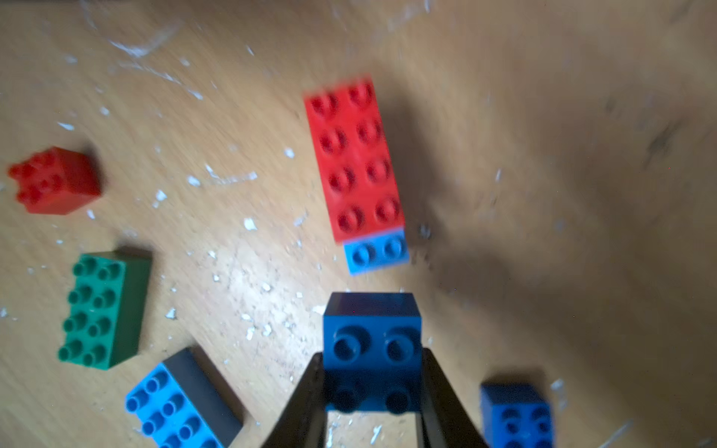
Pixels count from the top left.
**In which direction and by how much should the end effector translate sideways to align with the long red brick at (355,159), in m? Reply in plain English.**
Probably 0.003 metres left.

**For the tool to point directly at the long red brick at (355,159), does it move up or down in the camera picture? Reply in plain English.**
Up, in the image.

**how much do we translate the arm in the plane perpendicular to the gripper's axis to target the dark-blue square brick at (372,341)
[m] Reply in plain English.**
Translate 0.003 metres right and 0.019 metres up.

**Lateral offset, tool tip to the green rectangle at (103,310), in m? Reply in plain English.**
Close to 0.164 metres left.

**how far is the light-blue rectangle at (178,403) away from the gripper tips
[m] Reply in plain English.**
It measures 0.133 metres.

**Tell me how much farther the gripper must advance to line up with the long red brick at (355,159). [m] Reply in plain English.**
The long red brick at (355,159) is 0.046 metres ahead.

